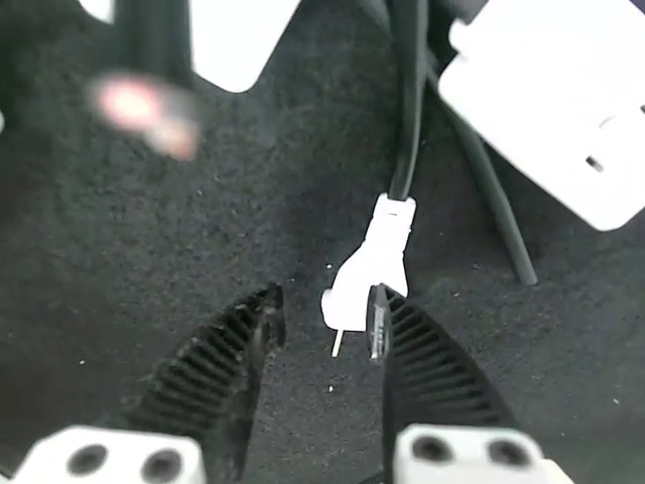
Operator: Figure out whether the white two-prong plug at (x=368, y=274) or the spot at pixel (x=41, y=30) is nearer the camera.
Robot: spot at pixel (x=41, y=30)
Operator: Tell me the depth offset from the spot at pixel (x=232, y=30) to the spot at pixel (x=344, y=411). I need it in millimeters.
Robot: 83
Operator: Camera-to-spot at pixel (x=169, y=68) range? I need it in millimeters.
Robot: 85
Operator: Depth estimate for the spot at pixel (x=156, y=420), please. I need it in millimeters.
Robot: 82
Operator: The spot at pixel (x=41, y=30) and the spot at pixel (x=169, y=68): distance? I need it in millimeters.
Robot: 22
